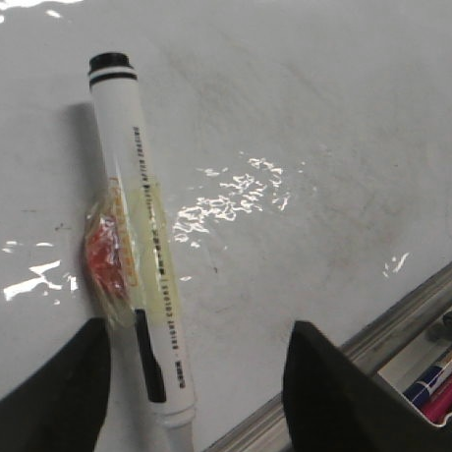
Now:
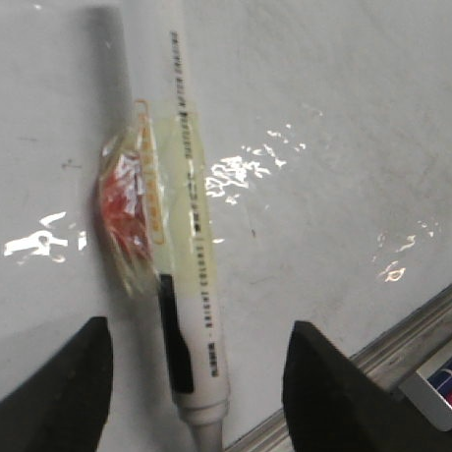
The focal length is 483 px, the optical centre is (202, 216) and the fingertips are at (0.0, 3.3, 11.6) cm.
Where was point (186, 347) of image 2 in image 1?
[158, 365]
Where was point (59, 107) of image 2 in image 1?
[52, 184]
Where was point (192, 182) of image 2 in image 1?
[156, 236]
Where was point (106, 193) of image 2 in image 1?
[91, 248]
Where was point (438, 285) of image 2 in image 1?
[386, 303]
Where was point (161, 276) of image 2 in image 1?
[136, 311]
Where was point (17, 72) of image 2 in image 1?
[18, 161]
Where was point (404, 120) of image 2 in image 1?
[342, 164]
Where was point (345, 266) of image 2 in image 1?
[298, 293]
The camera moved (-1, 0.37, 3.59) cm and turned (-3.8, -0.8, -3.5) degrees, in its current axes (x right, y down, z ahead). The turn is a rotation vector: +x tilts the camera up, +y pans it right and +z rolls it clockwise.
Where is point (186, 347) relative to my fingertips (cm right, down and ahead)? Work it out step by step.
In image 1: (158, 365)
Lens distortion: small
Corrected for the turn = (158, 365) rotated by (3.8, 0.8, 3.5) degrees = (158, 328)
Disparity in x = 158 - 186 = -28 px
Pixels from centre = 158 - 202 = -44 px
Depth = (focal length * move right - pixels from centre * move ahead) / disparity = (483 * (-1) - (-44) * 3.59) / (-28) = (-483 - (-157.96)) / (-28) = -325.04 / (-28) = 11.6 cm
Right of the camera = (x - centre x) * depth / focal length = (186 - 202) * 11.6 / 483 = -0.4 cm
Down from the camera = (y - centre y) * depth / focal length = (347 - 216) * 11.6 / 483 = 3.1 cm
Offset = (right, down, depth) - fingertips = (-0.4, 3.1, 11.6) - (0.0, 3.3, 11.6) = (-0.4, -0.2, 0.0) cm
Would closing now pinch that exact spot? yes
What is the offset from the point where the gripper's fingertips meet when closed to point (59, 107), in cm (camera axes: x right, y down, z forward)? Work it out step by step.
In image 1: (52, 184)
Lens distortion: small
Corrected for the turn = (52, 184) rotated by (3.8, 0.8, 3.5) degrees = (62, 143)
Disparity in y = 143 - 107 = 36 px
Pixels from centre = 143 - 216 = -73 px
Depth = (focal length * move down - pixels from centre * move ahead) / disparity = (483 * 0.37 - (-73) * 3.59) / 36 = (178.71 - (-262.07)) / 36 = 440.78 / 36 = 12.2 cm
Right of the camera = (x - centre x) * depth / focal length = (59 - 202) * 12.2 / 483 = -3.6 cm
Down from the camera = (y - centre y) * depth / focal length = (107 - 216) * 12.2 / 483 = -2.8 cm
Offset = (right, down, depth) - fingertips = (-3.6, -2.8, 12.2) - (0.0, 3.3, 11.6) = (-3.6, -6.1, 0.6) cm
Would closing now pinch that exact spot? no
